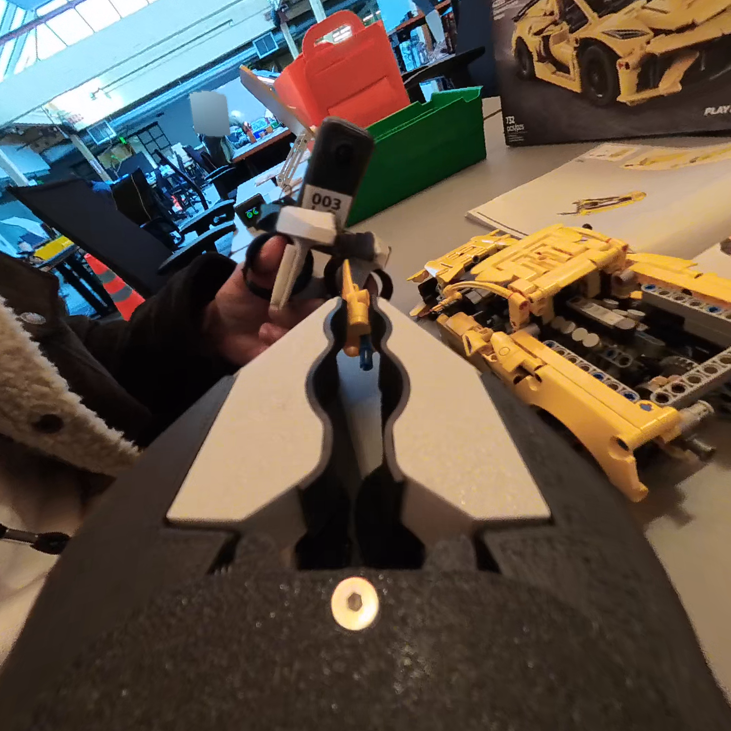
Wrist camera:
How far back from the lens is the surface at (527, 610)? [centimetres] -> 5.1 cm or so.
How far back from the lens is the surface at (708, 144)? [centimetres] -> 37.0 cm or so.
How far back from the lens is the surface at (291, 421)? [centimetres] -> 8.3 cm or so.
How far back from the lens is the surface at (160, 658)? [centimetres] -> 4.7 cm or so.
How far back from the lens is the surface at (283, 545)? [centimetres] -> 7.4 cm or so.
